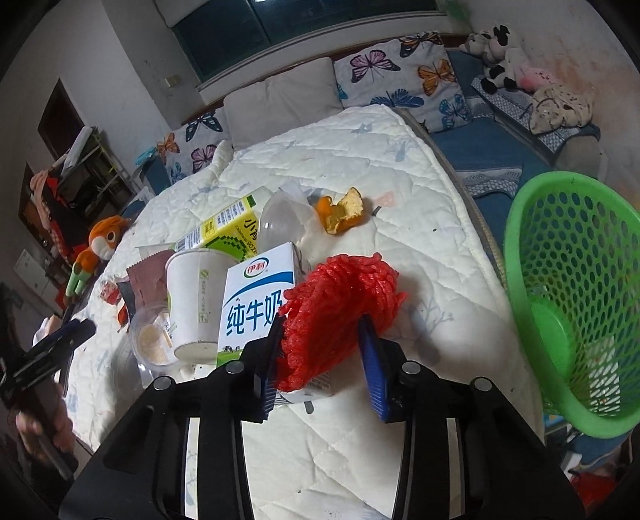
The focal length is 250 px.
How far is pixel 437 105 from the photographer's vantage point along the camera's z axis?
0.840 m

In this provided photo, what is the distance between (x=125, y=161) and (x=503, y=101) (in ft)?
8.253

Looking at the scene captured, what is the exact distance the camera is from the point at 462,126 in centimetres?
87.4

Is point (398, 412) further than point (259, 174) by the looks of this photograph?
No

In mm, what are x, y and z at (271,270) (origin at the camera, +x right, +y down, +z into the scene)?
(-36, 9, 172)

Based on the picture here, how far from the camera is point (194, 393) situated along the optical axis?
0.220 feet

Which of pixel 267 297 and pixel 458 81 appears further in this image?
pixel 458 81

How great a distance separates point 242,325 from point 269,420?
71 millimetres

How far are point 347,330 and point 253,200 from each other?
169 mm

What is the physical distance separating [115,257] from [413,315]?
70.1cm

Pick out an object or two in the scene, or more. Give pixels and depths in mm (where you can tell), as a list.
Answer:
- yellow-green carton (228,232): 226 mm
- orange peel (340,212): 232 mm
- red foam net (340,304)
- paper cup (192,296): 168 mm
- green mesh basket (576,288)

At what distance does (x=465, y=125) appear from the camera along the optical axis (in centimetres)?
87.4

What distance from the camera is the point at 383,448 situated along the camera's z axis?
0.109 m

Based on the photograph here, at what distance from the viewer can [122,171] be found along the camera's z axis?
4.873 ft

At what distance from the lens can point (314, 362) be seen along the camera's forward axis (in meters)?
0.103

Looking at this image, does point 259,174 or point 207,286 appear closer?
point 207,286

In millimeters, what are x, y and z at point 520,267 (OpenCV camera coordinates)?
(144, 7, 136)

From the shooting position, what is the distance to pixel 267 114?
98.9cm
